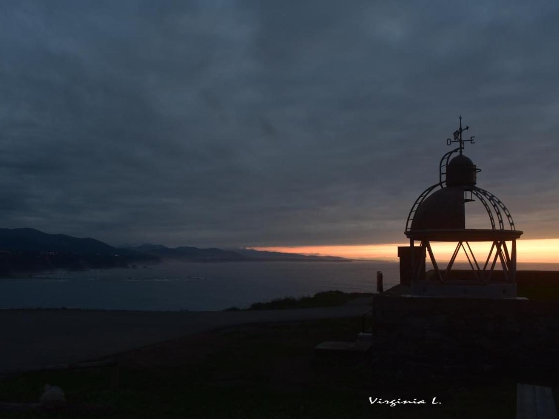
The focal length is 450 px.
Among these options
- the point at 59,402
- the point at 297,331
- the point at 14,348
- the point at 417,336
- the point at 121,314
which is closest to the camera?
the point at 59,402

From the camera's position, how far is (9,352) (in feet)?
43.0

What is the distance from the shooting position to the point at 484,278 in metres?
12.9

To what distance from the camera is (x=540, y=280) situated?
18.7m

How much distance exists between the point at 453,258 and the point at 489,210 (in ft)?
5.26

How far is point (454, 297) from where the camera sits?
1190cm

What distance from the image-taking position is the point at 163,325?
19427mm

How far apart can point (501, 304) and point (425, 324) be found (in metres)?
1.83

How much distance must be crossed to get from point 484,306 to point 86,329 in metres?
14.6

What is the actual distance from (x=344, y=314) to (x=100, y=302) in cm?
5263

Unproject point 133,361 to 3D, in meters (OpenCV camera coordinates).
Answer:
(-3.98, 4.15, 12.14)

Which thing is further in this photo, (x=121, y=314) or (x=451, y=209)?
(x=121, y=314)

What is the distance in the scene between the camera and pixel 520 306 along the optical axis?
1072 cm

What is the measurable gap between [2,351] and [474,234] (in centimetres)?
1397

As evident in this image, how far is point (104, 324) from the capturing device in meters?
19.4

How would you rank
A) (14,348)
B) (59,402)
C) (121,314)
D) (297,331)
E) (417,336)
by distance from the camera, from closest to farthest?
(59,402) < (417,336) < (14,348) < (297,331) < (121,314)

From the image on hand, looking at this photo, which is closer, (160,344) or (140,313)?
(160,344)

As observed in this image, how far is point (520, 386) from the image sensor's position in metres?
7.19

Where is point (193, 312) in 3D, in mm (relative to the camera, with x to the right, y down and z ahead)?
(-4665, 5572, 24218)

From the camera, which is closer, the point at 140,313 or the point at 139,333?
the point at 139,333

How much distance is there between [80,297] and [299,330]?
68.4 meters

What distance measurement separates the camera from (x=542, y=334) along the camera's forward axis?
10494 mm

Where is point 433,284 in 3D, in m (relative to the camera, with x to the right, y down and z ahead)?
(4.28, 2.10, 12.60)
